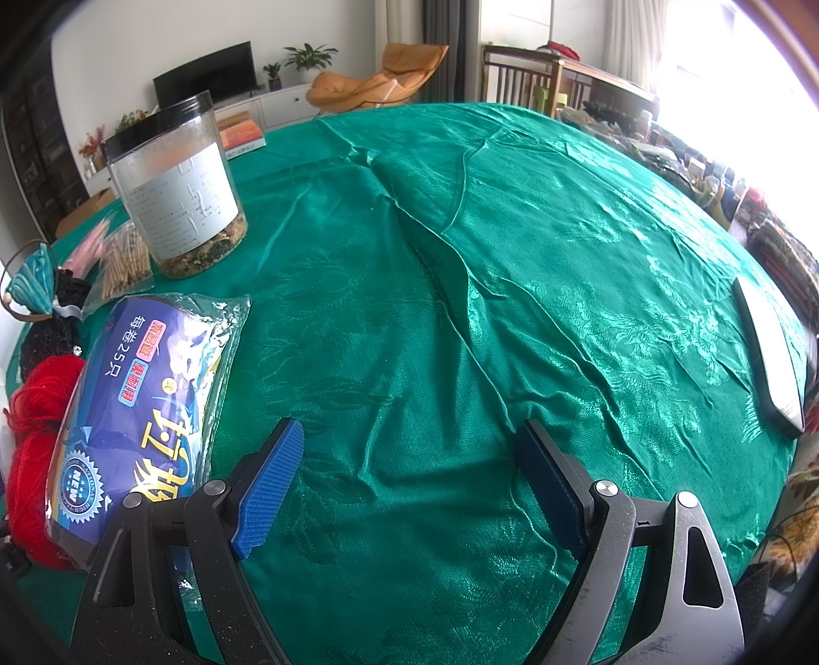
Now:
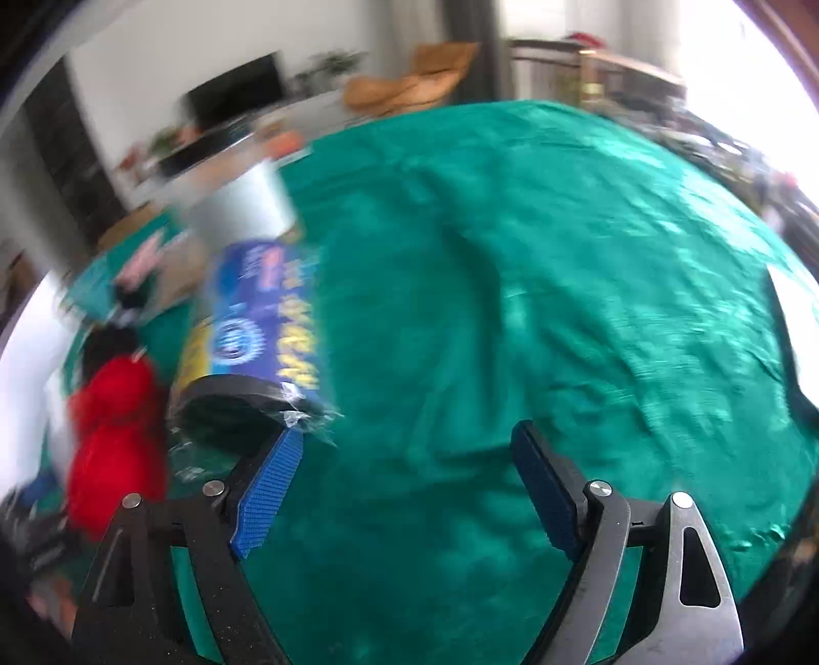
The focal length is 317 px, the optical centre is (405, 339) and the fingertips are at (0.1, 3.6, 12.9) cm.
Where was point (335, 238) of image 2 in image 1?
[281, 232]
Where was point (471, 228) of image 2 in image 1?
[429, 226]
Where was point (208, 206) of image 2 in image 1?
[150, 192]
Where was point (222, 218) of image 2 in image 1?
[164, 204]
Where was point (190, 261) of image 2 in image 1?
[135, 250]
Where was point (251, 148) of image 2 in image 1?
[200, 131]
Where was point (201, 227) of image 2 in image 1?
[141, 214]
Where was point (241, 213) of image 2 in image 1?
[184, 200]
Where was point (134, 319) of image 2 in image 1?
[74, 315]
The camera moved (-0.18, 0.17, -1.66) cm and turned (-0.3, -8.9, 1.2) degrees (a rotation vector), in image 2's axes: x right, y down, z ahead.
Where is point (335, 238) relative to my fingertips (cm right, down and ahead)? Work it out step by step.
Same point in image 1: (281, 232)
Lens distortion: small
Without the rotation = (281, 232) rotated by (0.3, 8.9, -1.2) degrees = (333, 237)
Shift in x = 333 − 335 = -2 px, too small to triangulate
Estimated depth ≈ 22.6 cm
Right of the camera ≈ -5.3 cm
Down from the camera ≈ -7.6 cm
From the fingertips = (right, down, depth) − fingertips = (-5.3, -7.6, 22.6) − (0.1, 3.6, 12.9) = (-5.4, -11.2, 9.7) cm
Is that point where the fingertips would close? no
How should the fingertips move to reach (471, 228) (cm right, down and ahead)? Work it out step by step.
Same point in image 1: (429, 226)
Lens distortion: small
Without the rotation = (429, 226) rotated by (0.3, 8.9, -1.2) degrees = (477, 220)
Shift in y = 220 − 228 = -8 px, too small to triangulate
Estimated depth ≈ 20.4 cm
Right of the camera ≈ 4.5 cm
Down from the camera ≈ -7.6 cm
From the fingertips = (right, down, depth) − fingertips = (4.5, -7.6, 20.4) − (0.1, 3.6, 12.9) = (4.4, -11.2, 7.5) cm
Is that point where the fingertips would close? no
